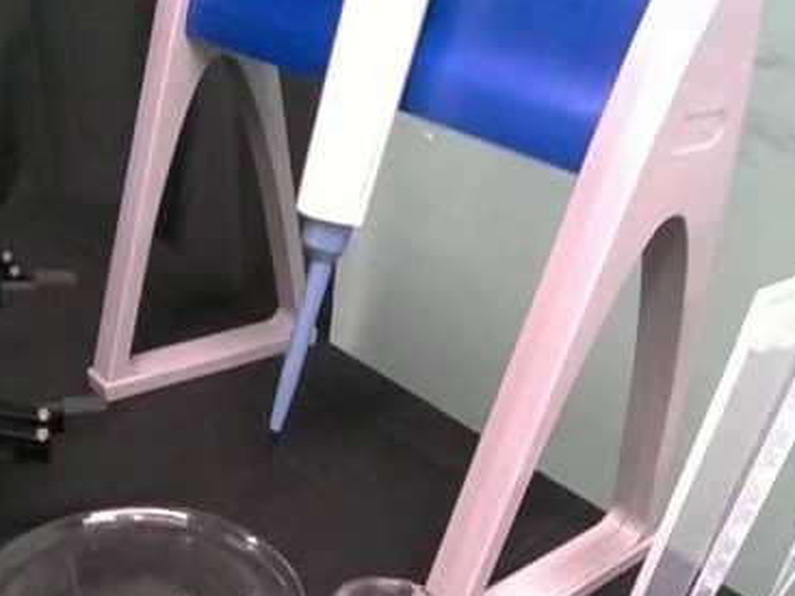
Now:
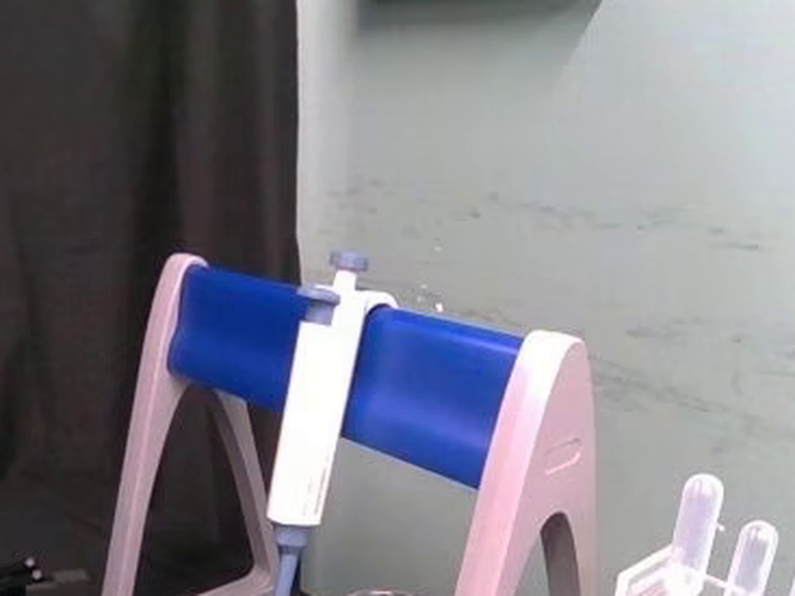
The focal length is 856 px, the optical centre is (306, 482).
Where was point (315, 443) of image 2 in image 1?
[365, 113]
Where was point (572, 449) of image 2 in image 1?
[713, 126]
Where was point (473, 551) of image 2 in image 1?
[561, 255]
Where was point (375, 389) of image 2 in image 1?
[452, 41]
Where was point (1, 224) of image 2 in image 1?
out of view
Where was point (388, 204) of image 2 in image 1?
out of view
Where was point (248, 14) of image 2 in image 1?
out of view
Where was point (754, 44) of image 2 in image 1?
out of view
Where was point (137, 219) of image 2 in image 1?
out of view
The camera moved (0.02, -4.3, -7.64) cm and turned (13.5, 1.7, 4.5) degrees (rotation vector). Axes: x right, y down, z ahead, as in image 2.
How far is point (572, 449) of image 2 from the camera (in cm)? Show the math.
In image 1: (713, 126)
Lens distortion: small
Without the rotation = (713, 126) rotated by (-13.5, -1.7, -4.5) degrees = (637, 321)
Shift in y = 321 - 449 = -128 px
Pixels from centre = 321 - 482 = -161 px
Depth = (focal length * move down - pixels from centre * move ahead) / shift = (856 * (-4.3) - (-161) * (-7.64)) / (-128) = (-3680.8 - 1230.04) / (-128) = -4910.84 / (-128) = 38.4 cm
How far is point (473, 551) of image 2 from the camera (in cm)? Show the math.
In image 1: (561, 255)
Lens distortion: small
Without the rotation = (561, 255) rotated by (-13.5, -1.7, -4.5) degrees = (515, 445)
Shift in y = 445 - 551 = -106 px
Pixels from centre = 445 - 482 = -37 px
Depth = (focal length * move down - pixels from centre * move ahead) / shift = (856 * (-4.3) - (-37) * (-7.64)) / (-106) = (-3680.8 - 282.68) / (-106) = -3963.48 / (-106) = 37.4 cm
